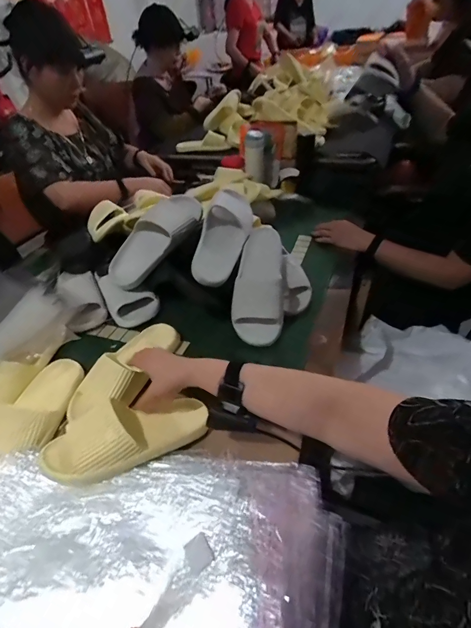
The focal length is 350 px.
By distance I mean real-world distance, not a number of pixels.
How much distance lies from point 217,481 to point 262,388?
5.48 inches

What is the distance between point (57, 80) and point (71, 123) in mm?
187

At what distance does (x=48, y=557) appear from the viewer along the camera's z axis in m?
0.438

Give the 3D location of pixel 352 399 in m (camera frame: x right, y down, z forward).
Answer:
(0.146, 0.106, 0.438)

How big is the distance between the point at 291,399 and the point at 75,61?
125.7 cm

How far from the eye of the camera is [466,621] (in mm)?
231

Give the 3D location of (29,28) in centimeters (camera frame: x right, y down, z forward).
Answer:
(-62.2, -86.6, 106.2)

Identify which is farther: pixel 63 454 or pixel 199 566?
pixel 63 454

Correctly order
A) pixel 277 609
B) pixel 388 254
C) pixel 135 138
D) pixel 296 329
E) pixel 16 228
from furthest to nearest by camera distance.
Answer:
pixel 135 138 → pixel 16 228 → pixel 388 254 → pixel 296 329 → pixel 277 609

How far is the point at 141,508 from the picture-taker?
472mm

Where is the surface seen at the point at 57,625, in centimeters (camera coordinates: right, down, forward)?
(-19.8, 34.6, 39.0)

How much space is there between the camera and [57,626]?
15.32 inches

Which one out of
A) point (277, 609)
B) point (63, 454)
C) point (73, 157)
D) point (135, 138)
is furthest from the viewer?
point (135, 138)

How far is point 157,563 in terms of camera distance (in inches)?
16.84

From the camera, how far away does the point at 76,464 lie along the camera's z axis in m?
0.487

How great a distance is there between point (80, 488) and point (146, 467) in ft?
0.304

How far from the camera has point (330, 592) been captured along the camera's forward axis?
0.427m

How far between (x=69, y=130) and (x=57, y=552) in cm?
140.2

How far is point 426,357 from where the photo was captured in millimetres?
1009

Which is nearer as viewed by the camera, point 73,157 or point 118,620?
point 118,620

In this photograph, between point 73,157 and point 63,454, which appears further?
point 73,157

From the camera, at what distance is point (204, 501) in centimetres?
46.2

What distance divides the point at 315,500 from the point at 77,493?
334mm
